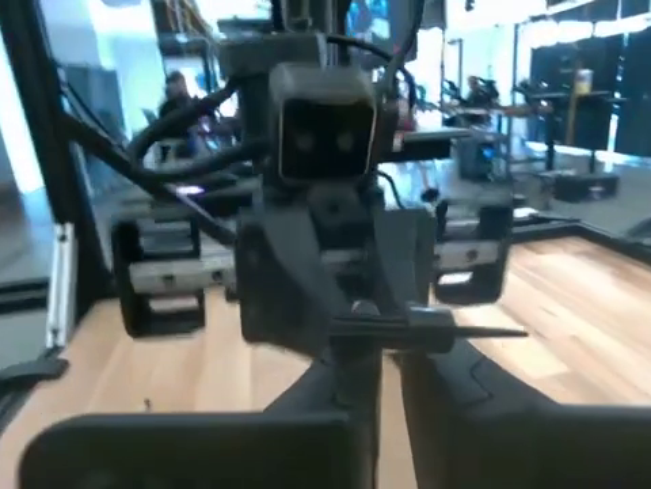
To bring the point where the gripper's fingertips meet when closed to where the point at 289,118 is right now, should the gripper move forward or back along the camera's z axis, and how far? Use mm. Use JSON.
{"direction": "forward", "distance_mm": 83}

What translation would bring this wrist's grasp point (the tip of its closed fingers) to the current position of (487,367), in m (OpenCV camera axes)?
(0.011, 0.001, -0.038)

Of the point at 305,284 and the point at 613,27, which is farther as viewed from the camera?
the point at 613,27

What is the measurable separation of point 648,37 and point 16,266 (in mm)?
5565

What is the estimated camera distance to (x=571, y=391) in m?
0.343

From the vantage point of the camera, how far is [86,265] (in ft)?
1.857

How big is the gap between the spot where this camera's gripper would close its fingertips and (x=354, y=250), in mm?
92

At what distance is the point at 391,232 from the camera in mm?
180

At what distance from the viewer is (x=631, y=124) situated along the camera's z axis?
4101 millimetres

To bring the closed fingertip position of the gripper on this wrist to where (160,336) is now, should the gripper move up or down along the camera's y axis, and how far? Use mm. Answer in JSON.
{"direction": "down", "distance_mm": 21}

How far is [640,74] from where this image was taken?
3.967m

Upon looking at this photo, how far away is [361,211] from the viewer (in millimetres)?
202

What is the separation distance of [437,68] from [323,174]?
205.67 inches

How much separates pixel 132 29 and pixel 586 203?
14.539 ft

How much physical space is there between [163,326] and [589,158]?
4.941 metres

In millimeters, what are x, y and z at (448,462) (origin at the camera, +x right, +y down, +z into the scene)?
(19, 34, 66)

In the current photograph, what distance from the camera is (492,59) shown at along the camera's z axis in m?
4.612

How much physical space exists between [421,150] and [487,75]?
169.05 inches

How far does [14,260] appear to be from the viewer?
3242 millimetres

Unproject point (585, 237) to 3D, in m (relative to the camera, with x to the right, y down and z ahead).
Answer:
(0.410, -0.012, 0.671)

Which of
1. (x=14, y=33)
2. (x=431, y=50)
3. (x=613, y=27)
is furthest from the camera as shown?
(x=431, y=50)

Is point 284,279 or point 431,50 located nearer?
point 284,279

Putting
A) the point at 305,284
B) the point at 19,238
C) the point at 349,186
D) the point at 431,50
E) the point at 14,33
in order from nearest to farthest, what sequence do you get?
the point at 305,284 → the point at 349,186 → the point at 14,33 → the point at 19,238 → the point at 431,50

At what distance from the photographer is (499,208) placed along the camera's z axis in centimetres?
20.7

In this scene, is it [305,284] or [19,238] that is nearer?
[305,284]

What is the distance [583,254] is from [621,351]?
0.259 metres

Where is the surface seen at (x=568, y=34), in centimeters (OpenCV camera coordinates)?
(241.6, -207.8, 422.7)
